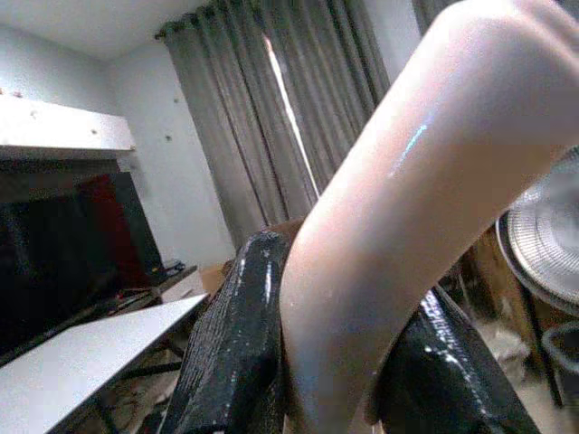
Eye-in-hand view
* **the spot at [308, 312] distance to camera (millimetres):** 61
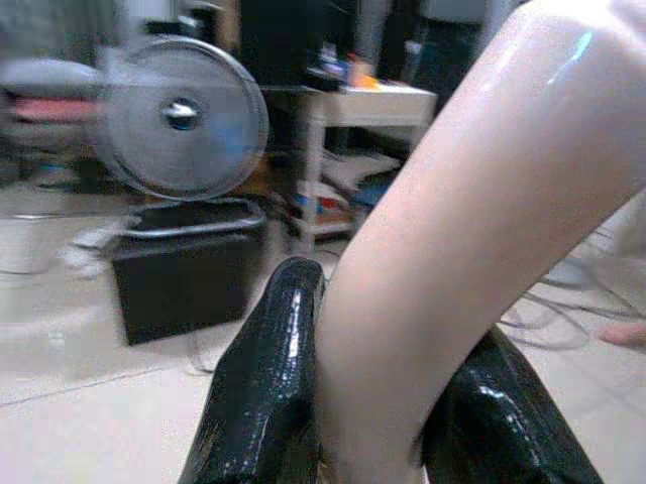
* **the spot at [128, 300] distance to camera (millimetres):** 1017
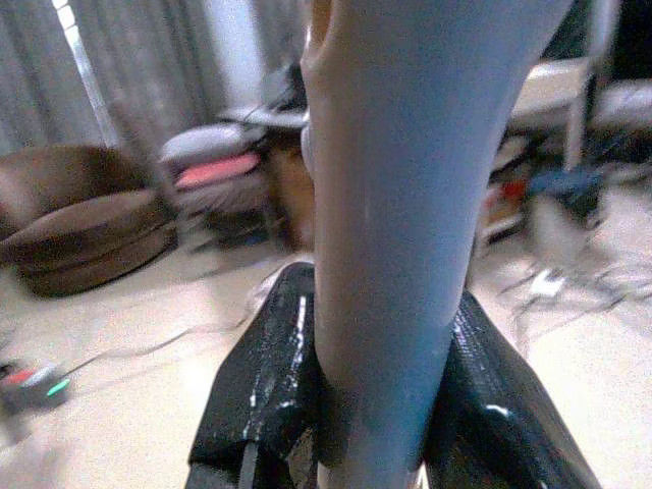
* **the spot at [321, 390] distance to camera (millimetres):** 64
